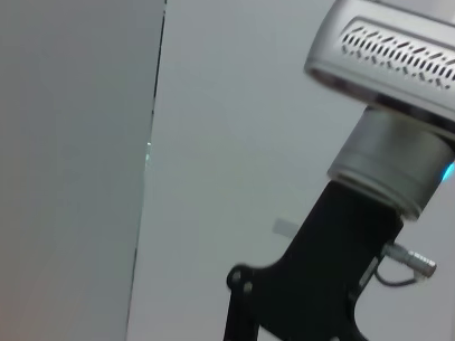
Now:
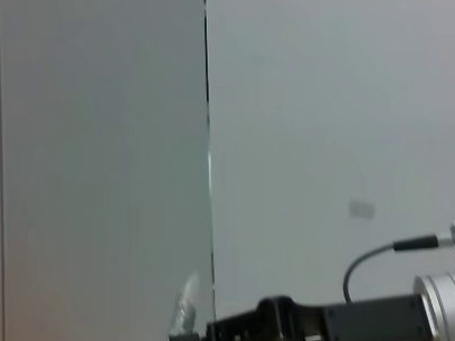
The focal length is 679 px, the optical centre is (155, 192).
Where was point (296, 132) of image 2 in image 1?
[235, 145]
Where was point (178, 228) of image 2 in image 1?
[107, 222]
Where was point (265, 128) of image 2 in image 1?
[206, 136]
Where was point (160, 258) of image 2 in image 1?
[85, 250]
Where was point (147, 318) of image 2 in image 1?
[64, 307]
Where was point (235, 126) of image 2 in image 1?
[177, 130]
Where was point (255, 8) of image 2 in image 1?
[213, 17]
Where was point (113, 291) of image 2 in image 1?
[35, 277]
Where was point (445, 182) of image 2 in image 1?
hidden
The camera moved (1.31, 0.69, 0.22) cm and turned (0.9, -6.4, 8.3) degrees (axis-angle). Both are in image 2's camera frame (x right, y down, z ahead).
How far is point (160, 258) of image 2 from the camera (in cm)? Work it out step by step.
In image 1: (85, 250)
Lens distortion: small
Without the rotation = (85, 250) rotated by (-0.9, 6.4, -8.3) degrees = (171, 264)
Parallax in x = 171 - 160 = 11 px
Pixels from centre = 171 - 155 = 16 px
Depth = (focal length * move right - pixels from centre * move ahead) / parallax = (679 * 1.31 - 16 * 0.22) / 11 = (889.49 - 3.52) / 11 = 885.97 / 11 = 80.5 cm
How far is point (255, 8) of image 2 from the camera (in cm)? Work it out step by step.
In image 1: (213, 17)
Lens distortion: small
Without the rotation = (213, 17) rotated by (-0.9, 6.4, -8.3) degrees = (264, 14)
Parallax in x = 264 - 255 = 9 px, too small to triangulate
Depth ~ 91.6 cm
